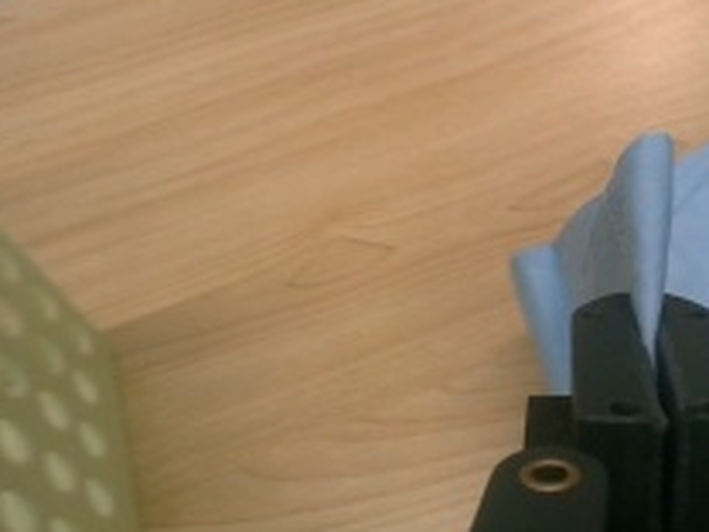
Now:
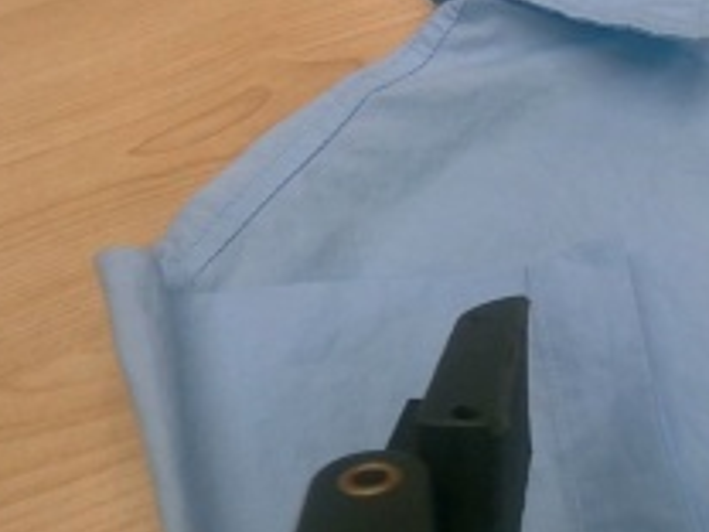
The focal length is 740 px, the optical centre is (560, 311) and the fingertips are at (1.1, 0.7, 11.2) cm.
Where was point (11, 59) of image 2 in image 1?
[410, 130]
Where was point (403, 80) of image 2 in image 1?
out of view
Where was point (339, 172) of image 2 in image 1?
[690, 229]
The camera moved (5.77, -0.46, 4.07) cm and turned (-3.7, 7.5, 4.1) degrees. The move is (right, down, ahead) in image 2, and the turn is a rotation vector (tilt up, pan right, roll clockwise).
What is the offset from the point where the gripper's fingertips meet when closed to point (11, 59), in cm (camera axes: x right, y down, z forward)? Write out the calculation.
In image 1: (410, 130)
Lens distortion: small
With the camera's turn undone = (410, 130) rotated by (3.7, -7.5, -4.1) degrees = (287, 86)
Shift in x = 287 - 11 = 276 px
Pixels from centre = 287 - 560 = -273 px
Depth = (focal length * move right - pixels from centre * move ahead) / shift = (740 * 5.77 - (-273) * 4.07) / 276 = (4269.8 - (-1111.11)) / 276 = 5380.91 / 276 = 19.5 cm
Right of the camera = (x - centre x) * depth / focal length = (11 - 560) * 19.5 / 740 = -14.5 cm
Down from the camera = (y - centre y) * depth / focal length = (59 - 311) * 19.5 / 740 = -6.6 cm
Offset = (right, down, depth) - fingertips = (-14.5, -6.6, 19.5) - (1.1, 0.7, 11.2) = (-15.6, -7.3, 8.3) cm
Would closing now pinch that exact spot? no
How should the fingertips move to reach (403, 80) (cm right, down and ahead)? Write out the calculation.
In image 1: out of view, so can't triangulate
Estimated depth ≈ 18.4 cm
Right of the camera = (x - centre x) * depth / focal length = (403 - 560) * 18.4 / 740 = -3.9 cm
Down from the camera = (y - centre y) * depth / focal length = (80 - 311) * 18.4 / 740 = -5.7 cm
Offset = (right, down, depth) - fingertips = (-3.9, -5.7, 18.4) - (1.1, 0.7, 11.2) = (-5.0, -6.4, 7.2) cm
Would closing now pinch that exact spot? no
